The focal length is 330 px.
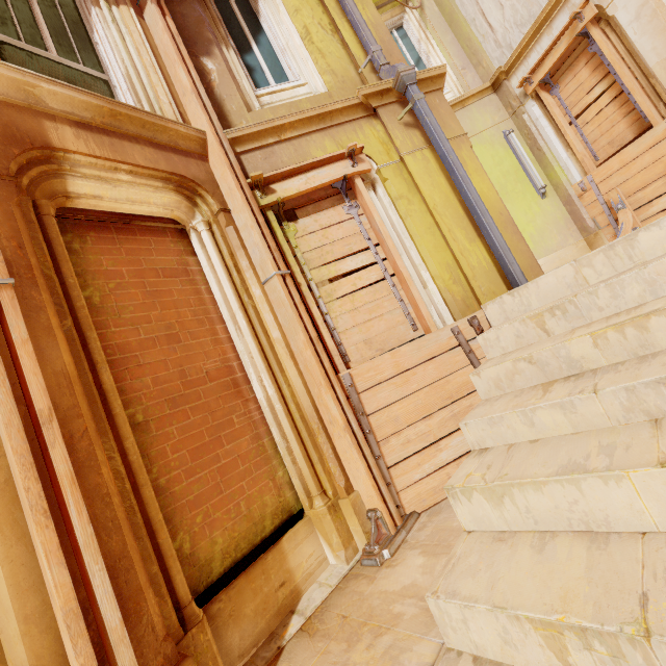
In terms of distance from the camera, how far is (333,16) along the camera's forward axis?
15.2 ft

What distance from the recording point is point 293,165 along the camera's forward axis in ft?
12.6

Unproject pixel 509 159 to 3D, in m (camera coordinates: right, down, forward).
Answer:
(3.99, -3.91, 7.52)

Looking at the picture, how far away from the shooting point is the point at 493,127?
7.63 m

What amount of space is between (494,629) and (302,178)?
410 centimetres

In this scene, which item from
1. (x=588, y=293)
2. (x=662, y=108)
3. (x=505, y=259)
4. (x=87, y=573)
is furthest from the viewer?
(x=662, y=108)

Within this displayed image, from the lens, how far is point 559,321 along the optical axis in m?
2.56

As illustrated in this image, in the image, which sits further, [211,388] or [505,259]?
[505,259]

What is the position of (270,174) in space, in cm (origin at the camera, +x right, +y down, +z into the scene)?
(-72, -181, 379)

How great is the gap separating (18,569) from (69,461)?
52 cm

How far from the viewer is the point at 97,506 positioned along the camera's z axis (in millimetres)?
1900

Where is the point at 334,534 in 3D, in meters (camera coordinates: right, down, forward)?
(0.01, 1.84, 3.04)

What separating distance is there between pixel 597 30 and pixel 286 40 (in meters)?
5.52

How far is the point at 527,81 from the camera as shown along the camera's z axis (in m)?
7.01

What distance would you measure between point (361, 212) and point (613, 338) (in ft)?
9.91

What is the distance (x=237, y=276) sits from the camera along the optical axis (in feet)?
11.5

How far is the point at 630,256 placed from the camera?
8.46ft

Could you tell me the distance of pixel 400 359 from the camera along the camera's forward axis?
12.0ft

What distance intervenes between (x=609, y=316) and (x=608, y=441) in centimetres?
114

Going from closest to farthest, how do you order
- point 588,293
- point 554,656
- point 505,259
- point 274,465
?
point 554,656
point 588,293
point 274,465
point 505,259

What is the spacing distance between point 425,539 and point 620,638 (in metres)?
2.07

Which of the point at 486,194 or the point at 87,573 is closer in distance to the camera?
the point at 87,573

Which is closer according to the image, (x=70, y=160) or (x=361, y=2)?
(x=70, y=160)
